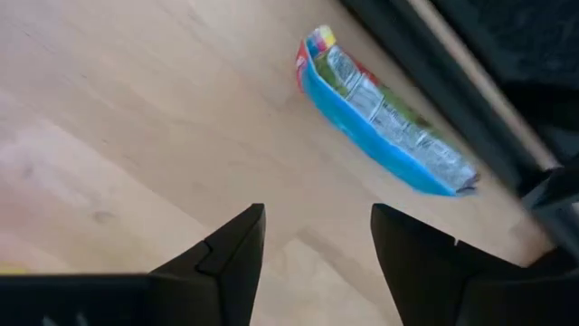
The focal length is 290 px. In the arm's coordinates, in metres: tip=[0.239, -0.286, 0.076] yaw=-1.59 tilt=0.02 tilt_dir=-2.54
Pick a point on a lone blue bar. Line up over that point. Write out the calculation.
Lone blue bar: pixel (384, 118)
Going straight down, the gripper lands at: (304, 140)
Offset right in the image: about 0.043 m
Offset up in the image: about 0.022 m
Image right, in the arm's axes = (cos(yaw), sin(yaw)) = (cos(-1.59), sin(-1.59)) = (-0.019, -1.000)
Image up, in the arm's axes = (-sin(yaw), cos(yaw)) = (1.000, -0.019)
Move = offset right * image right + offset up * image up = 0.043 * (-0.019, -1.000) + 0.022 * (1.000, -0.019) = (0.021, -0.043) m
Target = tip + move = (0.239, -0.286) + (0.021, -0.043) = (0.260, -0.329) m
Length of the move = sqrt(0.021^2 + (-0.043)^2) = 0.048 m
Already lined up (within 0.02 m)? 0.048 >= 0.02, so no
